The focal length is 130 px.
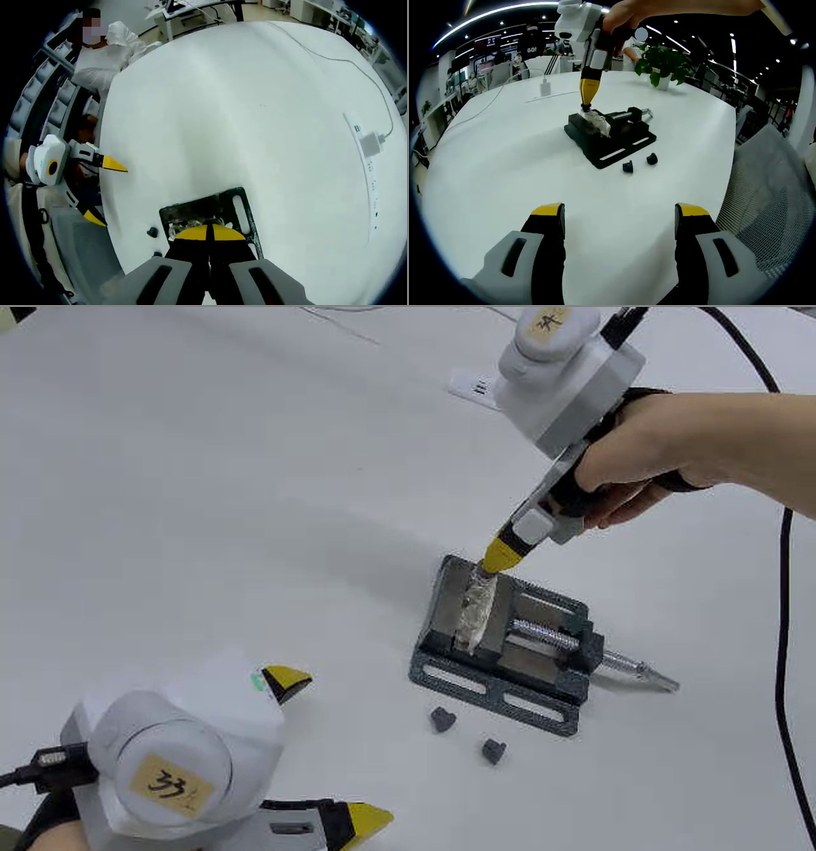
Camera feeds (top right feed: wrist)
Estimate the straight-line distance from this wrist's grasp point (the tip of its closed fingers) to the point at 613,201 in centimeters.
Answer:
4.6

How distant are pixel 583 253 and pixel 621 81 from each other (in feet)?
2.860

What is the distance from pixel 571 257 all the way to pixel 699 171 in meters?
0.248

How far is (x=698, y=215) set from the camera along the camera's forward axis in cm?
7.9

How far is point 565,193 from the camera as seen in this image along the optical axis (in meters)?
0.158

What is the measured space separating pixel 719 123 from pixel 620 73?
96.6cm

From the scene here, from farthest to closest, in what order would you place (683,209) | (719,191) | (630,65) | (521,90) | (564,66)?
(630,65) → (564,66) → (521,90) → (719,191) → (683,209)

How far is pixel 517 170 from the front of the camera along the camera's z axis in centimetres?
17.0

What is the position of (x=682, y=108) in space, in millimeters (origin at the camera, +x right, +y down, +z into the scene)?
(282, -173, 517)

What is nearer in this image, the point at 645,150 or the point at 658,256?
the point at 658,256

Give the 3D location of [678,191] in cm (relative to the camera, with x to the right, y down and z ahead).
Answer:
(9.3, 6.5, 18.2)

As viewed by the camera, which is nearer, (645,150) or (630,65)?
(645,150)

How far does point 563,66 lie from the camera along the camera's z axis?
1008mm

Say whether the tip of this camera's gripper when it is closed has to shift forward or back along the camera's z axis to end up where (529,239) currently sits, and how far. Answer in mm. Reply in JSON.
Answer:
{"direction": "back", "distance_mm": 67}

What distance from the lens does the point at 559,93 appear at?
478mm

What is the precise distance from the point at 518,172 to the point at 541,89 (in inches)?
14.49

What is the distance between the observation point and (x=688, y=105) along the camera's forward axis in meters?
0.586

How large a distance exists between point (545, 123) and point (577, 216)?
234 mm

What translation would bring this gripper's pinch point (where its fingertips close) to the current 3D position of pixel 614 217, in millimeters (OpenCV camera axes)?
(-6, 22, 27)

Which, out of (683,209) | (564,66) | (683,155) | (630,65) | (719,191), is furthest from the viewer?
(630,65)

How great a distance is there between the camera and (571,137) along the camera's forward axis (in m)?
0.246

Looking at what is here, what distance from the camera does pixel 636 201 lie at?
0.163m

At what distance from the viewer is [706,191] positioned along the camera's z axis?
18.4 cm

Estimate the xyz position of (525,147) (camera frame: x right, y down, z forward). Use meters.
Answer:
(-0.174, -0.003, 0.212)

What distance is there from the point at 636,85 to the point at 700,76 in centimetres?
157.7

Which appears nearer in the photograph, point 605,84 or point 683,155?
point 683,155

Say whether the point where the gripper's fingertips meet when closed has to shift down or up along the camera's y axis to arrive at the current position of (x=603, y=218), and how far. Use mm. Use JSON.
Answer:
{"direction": "down", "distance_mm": 22}
